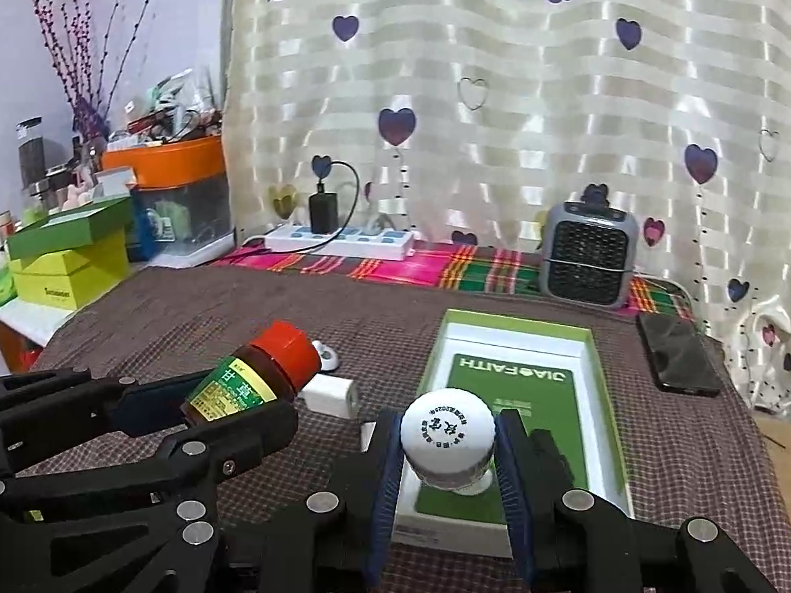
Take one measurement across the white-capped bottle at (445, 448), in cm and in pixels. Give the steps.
Actual size ~ 2.9 cm
Edges: (443, 490), (450, 388)
Size in the image = sqrt((450 - 443)**2 + (490 - 388)**2) = 102 px
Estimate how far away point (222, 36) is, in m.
0.609
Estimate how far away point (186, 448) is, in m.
0.090
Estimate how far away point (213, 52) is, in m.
0.627
